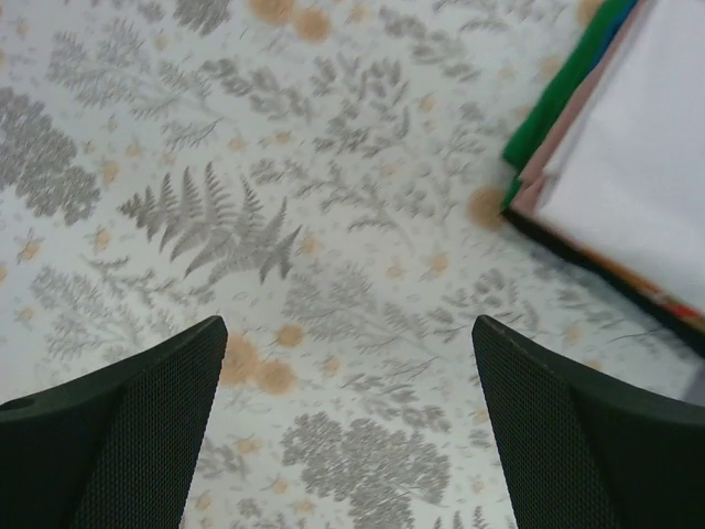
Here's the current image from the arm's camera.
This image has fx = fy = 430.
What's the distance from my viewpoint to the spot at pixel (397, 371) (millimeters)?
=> Approx. 386 millimeters.
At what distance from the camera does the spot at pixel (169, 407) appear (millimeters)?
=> Approx. 103 millimeters.
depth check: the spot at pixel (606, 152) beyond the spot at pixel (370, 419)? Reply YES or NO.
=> NO.
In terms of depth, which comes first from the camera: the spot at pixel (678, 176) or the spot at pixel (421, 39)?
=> The spot at pixel (678, 176).
